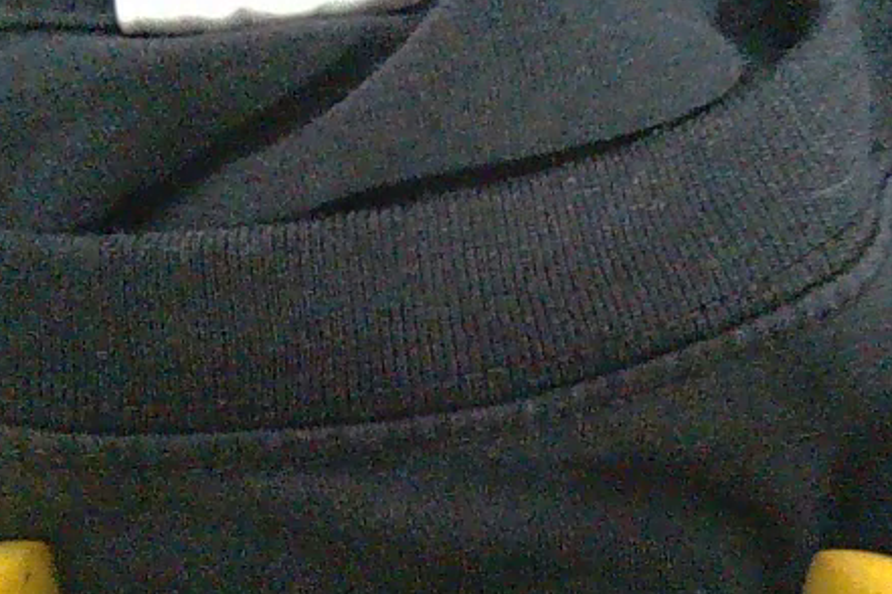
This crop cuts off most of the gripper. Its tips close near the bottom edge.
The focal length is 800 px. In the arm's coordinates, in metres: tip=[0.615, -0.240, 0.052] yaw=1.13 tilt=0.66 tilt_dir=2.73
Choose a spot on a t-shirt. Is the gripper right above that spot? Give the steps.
T-shirt: at (435, 366)
Spot straight below the gripper: (432, 582)
Error right in the picture ≈ 0.000 m
Error up in the picture ≈ 0.026 m
Picture right, in the arm's axes = (cos(yaw), sin(yaw)) = (cos(1.13), sin(1.13)) = (0.427, 0.904)
Picture up, in the arm's axes = (-sin(yaw), cos(yaw)) = (-0.904, 0.427)
Move = error right · picture right + error up · picture up = 0.000 · (0.427, 0.904) + 0.026 · (-0.904, 0.427) = (-0.024, 0.011) m
New position = tip + move = (0.615, -0.240) + (-0.024, 0.011) = (0.591, -0.229) m
Length of the move = √((-0.024)² + 0.011²) = 0.026 m
Lined up (within 0.02 m)? 0.026 ≥ 0.02, so no
